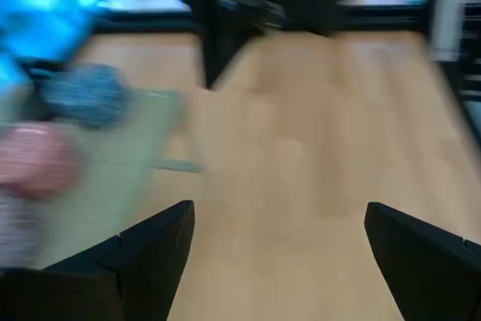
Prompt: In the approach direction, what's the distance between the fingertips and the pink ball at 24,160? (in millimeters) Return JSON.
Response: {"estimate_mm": 104}

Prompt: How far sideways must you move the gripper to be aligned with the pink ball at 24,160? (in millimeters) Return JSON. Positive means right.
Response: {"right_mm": -181}

